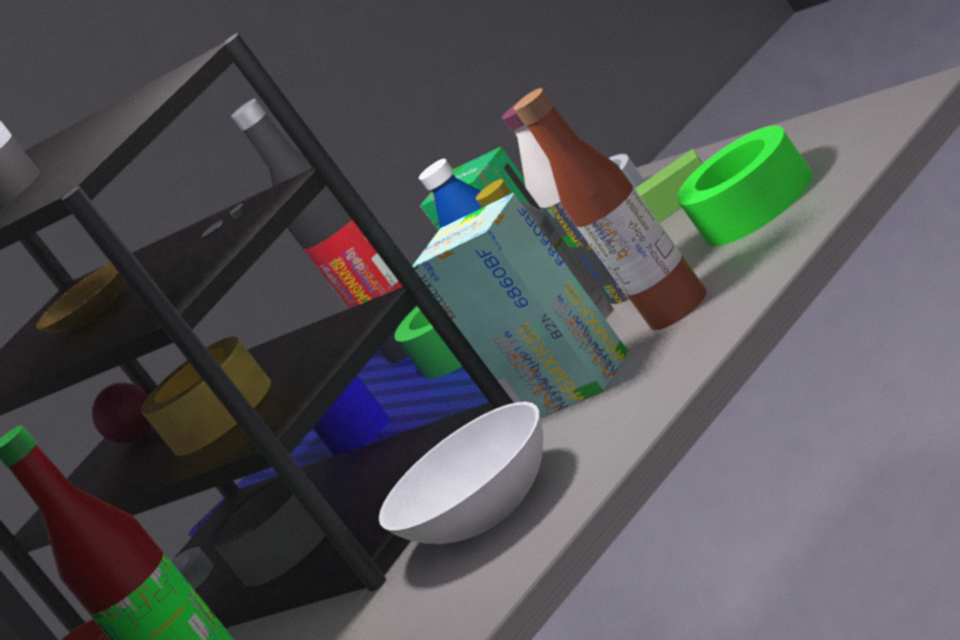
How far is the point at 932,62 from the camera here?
5.256 metres

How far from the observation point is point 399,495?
223.5 centimetres

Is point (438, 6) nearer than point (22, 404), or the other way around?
point (22, 404)

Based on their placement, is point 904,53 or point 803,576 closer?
point 803,576

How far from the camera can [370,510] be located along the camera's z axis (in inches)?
91.93

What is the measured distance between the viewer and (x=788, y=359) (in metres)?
4.425

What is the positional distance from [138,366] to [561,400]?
20.00 inches

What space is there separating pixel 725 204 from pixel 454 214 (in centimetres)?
26.7

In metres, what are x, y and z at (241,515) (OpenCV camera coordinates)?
(-0.216, 0.177, 2.407)

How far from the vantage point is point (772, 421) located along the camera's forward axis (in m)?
4.247

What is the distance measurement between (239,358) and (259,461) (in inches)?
5.97

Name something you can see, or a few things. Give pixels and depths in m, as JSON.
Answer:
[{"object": "bowl", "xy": [83, 301], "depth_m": 2.402}]

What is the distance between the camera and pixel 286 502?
2.335 m

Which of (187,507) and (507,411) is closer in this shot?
(507,411)

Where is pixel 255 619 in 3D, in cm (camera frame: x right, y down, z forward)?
(-19.7, 26.3, 233.6)

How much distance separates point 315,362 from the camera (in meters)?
2.314

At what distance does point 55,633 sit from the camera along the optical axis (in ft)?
16.320

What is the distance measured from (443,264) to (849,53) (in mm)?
3528
